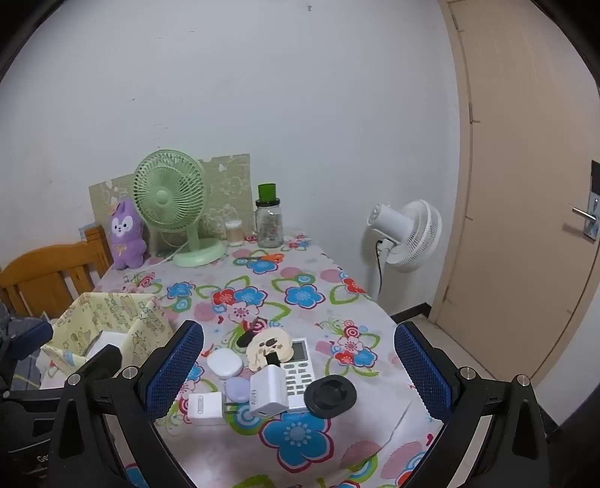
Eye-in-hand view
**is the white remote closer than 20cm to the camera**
No.

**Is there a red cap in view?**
No.

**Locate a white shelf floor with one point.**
I can't spot any white shelf floor.

